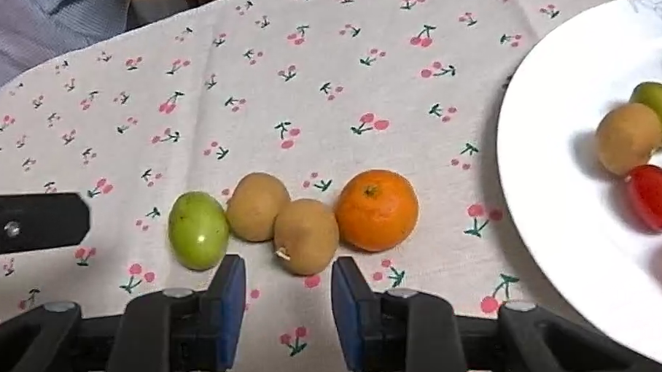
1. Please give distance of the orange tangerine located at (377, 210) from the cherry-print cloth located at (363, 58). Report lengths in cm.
12 centimeters
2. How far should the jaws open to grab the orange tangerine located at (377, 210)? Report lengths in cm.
3 centimeters
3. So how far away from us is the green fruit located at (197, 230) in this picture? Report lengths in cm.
22 centimeters
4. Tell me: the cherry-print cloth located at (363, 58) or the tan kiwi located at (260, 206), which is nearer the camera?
the tan kiwi
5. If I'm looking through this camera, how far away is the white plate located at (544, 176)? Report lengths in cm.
19 centimeters
